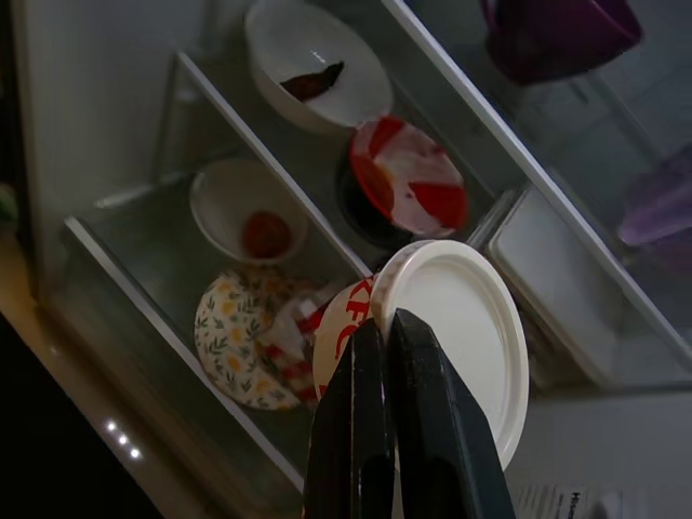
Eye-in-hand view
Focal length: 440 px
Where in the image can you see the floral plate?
(x=243, y=336)
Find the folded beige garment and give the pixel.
Folded beige garment not found
